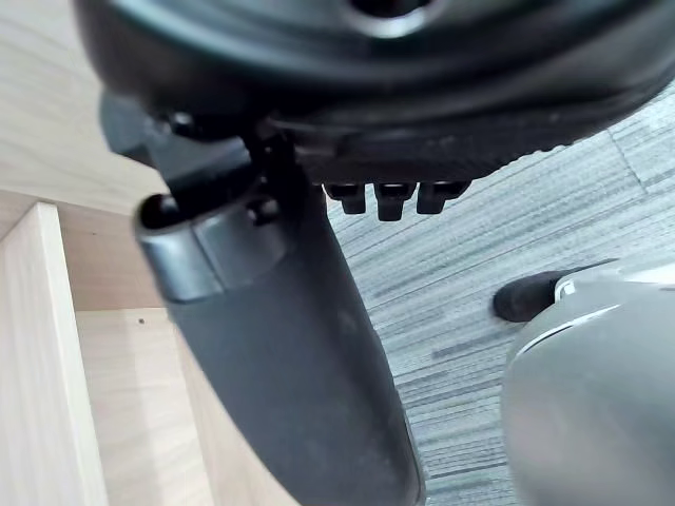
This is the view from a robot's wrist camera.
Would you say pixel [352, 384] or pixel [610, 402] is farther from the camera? Pixel [610, 402].
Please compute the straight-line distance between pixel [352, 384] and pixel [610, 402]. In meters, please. 0.11 meters.
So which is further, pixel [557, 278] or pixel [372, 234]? Pixel [372, 234].
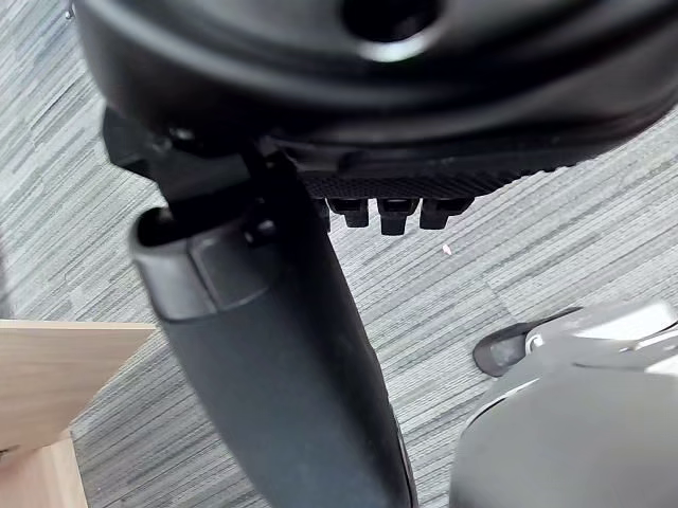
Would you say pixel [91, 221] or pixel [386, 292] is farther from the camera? Pixel [91, 221].
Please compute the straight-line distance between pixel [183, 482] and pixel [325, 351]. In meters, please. 0.88 meters.
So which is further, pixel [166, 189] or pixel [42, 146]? Pixel [42, 146].
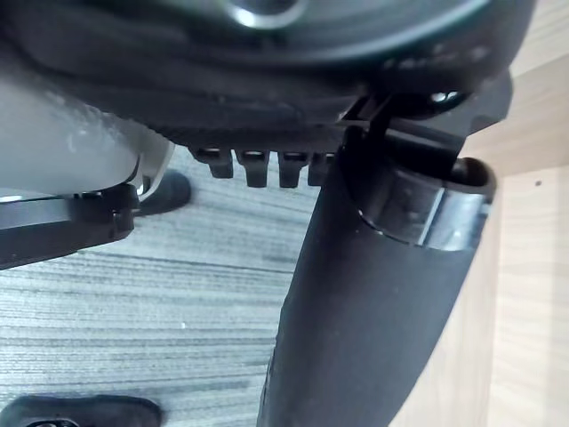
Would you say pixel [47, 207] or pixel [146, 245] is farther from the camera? Pixel [146, 245].
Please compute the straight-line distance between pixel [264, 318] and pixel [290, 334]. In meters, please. 0.45 meters.
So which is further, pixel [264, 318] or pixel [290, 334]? Pixel [264, 318].
